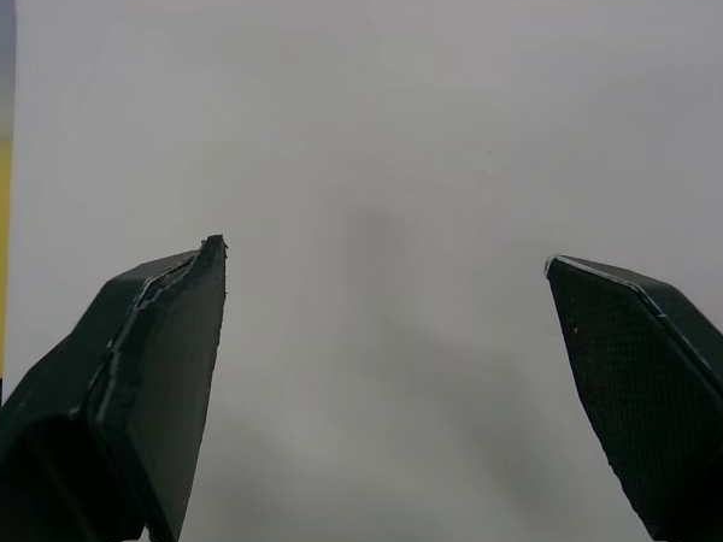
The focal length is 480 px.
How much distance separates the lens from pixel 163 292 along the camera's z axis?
68 mm

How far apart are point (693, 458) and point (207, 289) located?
78mm

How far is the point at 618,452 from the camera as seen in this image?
7.5 centimetres

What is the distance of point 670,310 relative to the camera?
0.067 metres

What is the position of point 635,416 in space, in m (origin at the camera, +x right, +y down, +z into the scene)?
(0.041, 0.022, 0.071)

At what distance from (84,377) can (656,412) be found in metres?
0.076

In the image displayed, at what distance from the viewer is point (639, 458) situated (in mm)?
70

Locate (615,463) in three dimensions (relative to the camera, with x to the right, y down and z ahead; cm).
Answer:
(4.1, 3.1, 7.6)

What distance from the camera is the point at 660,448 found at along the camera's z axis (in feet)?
0.214

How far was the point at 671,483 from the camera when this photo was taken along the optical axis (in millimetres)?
63

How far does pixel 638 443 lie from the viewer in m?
0.070

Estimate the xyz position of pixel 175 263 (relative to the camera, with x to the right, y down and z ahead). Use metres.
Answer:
(-0.032, -0.001, 0.081)

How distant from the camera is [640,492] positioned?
7.0 cm

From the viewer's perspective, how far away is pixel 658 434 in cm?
6.6
